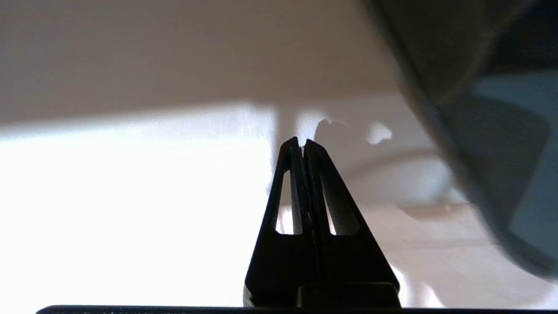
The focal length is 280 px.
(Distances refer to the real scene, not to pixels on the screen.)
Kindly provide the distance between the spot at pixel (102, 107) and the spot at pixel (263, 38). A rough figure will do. 5 in
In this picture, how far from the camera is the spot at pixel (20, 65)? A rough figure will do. 8 in from the camera.
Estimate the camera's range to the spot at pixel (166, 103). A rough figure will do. 7 in.
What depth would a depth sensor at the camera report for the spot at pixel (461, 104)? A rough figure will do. It's roughly 7 in from the lens.
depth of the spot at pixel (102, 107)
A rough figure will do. The camera is 8 in from the spot at pixel (102, 107).
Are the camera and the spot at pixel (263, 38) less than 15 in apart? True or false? true
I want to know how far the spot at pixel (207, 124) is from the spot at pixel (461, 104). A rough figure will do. It comes to 7 in.
